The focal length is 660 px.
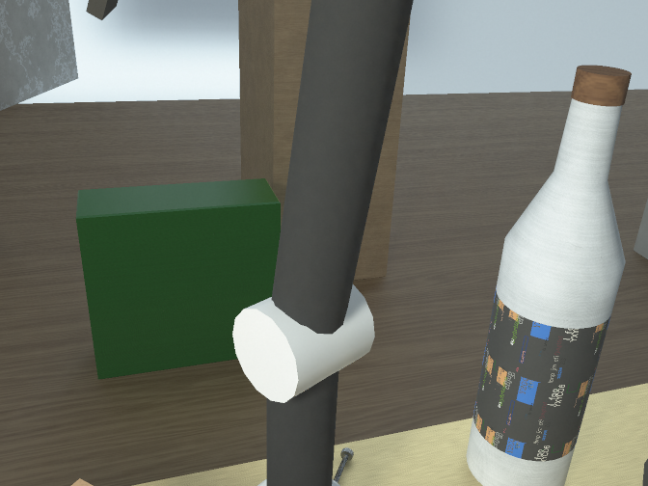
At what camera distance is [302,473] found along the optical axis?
0.38 m

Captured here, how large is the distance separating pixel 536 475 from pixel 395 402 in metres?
1.37

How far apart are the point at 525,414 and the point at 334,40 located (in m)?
0.30

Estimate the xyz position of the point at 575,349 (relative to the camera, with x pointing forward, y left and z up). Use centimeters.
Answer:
(41.0, -15.9, -6.7)

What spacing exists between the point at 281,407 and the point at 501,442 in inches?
7.20

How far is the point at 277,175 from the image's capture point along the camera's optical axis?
2.13 metres

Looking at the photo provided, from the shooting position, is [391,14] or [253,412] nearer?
[391,14]

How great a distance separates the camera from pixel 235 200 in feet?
5.77

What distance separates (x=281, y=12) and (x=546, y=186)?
65.07 inches

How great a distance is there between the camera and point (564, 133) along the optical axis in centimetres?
38.7

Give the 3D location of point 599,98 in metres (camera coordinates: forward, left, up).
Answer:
(0.363, -0.155, 0.081)

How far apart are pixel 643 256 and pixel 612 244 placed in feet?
8.33

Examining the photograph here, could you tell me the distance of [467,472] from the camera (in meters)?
0.49

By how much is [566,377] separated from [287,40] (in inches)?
66.75

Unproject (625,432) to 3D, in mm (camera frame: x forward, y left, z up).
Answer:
(538, -251, -158)

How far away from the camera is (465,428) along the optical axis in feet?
1.76

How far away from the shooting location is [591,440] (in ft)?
1.73

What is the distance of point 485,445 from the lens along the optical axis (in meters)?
0.47

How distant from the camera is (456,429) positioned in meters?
0.54
